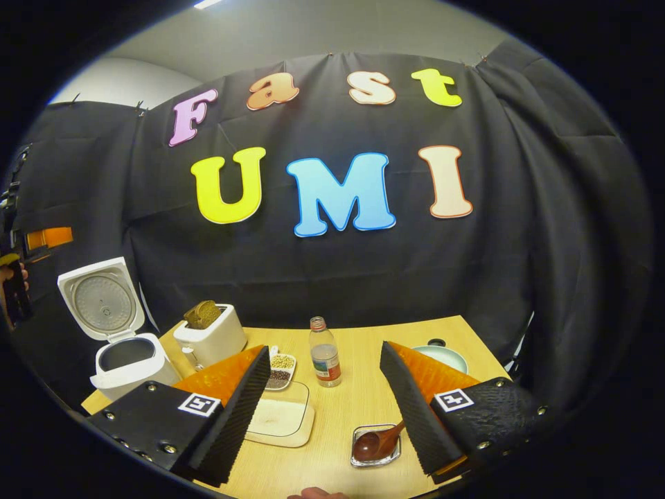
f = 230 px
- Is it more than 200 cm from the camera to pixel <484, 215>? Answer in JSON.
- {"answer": false}
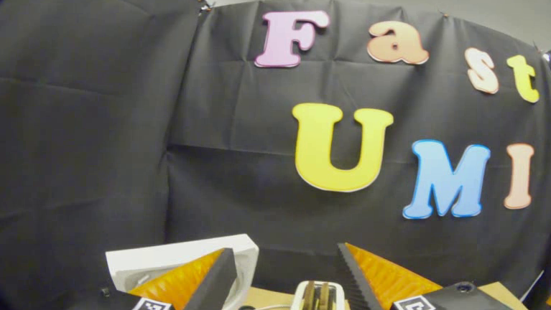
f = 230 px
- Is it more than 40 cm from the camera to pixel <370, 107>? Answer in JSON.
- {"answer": true}
